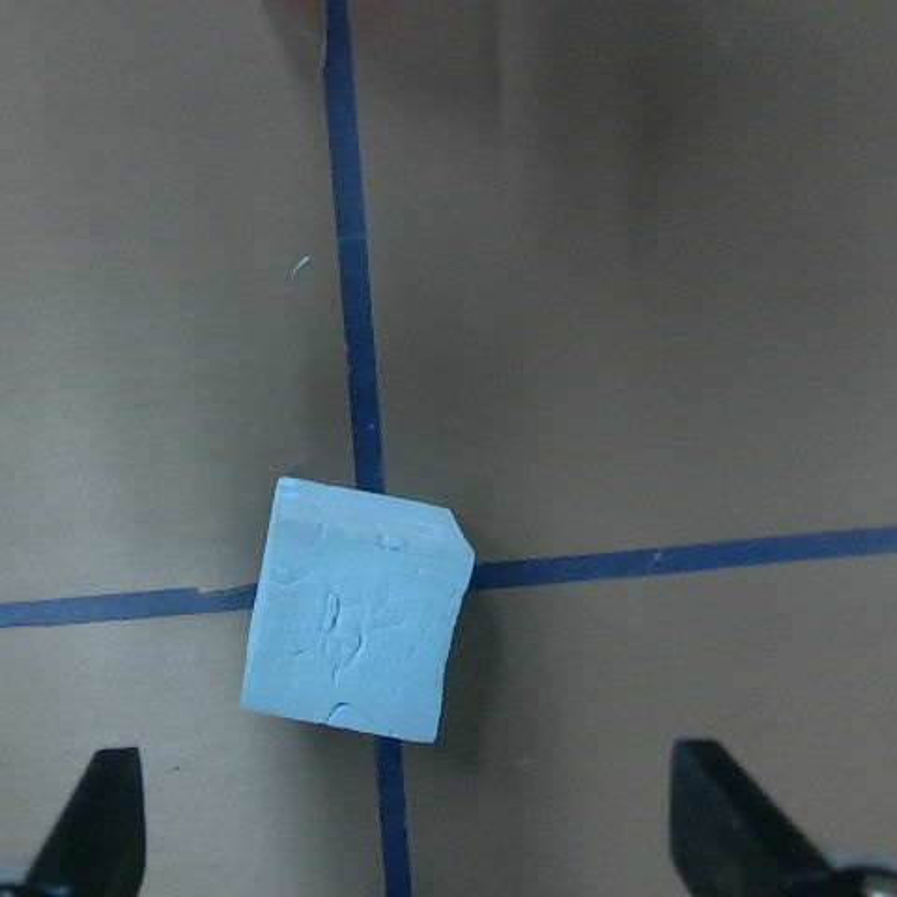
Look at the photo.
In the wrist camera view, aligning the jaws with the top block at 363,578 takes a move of 0.5 cm to the left and 1.1 cm up.
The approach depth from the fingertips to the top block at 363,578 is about 8.9 cm.
